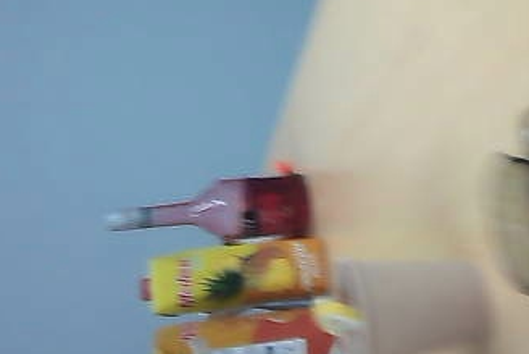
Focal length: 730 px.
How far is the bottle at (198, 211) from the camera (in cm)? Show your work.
Real size ~ 28.6 cm
Edges: (106, 218), (309, 204)
Size in pixels = sqrt((309 - 106)**2 + (218 - 204)**2) = 203 px
Distance = focal length * real size / size in pixels = 730 * 28.6 / 203 = 102.8 cm
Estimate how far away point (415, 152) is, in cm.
61.4
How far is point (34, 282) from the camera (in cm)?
171.1
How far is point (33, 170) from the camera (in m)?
1.814
